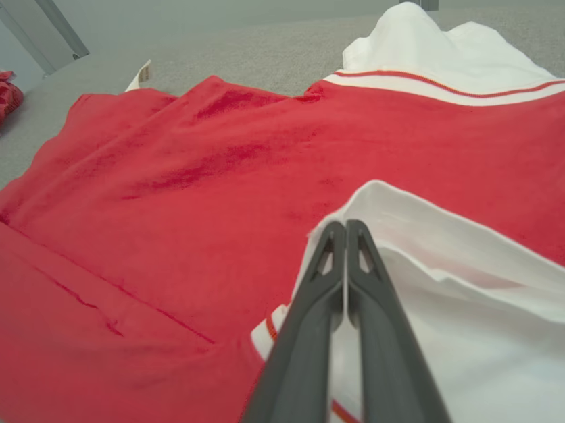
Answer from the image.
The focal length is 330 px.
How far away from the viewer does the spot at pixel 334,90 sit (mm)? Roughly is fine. 220 millimeters.
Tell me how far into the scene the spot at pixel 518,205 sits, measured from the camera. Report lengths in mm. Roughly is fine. 136 millimeters.
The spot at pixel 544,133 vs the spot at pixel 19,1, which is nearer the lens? The spot at pixel 544,133.
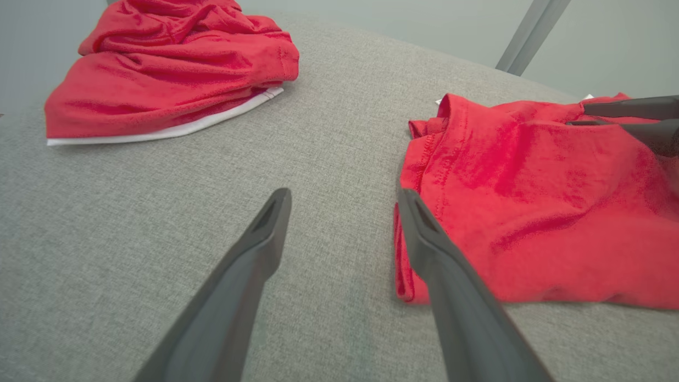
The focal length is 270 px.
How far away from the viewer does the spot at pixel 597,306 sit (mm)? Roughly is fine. 158 millimeters.
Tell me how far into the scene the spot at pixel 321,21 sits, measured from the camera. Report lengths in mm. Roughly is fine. 382 millimeters.
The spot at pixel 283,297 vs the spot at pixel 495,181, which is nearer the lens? The spot at pixel 283,297.
